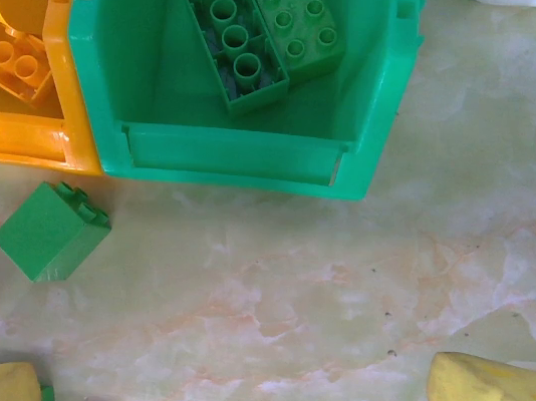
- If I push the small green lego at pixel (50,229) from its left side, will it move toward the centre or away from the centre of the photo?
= toward the centre
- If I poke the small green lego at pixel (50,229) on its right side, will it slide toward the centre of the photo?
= no
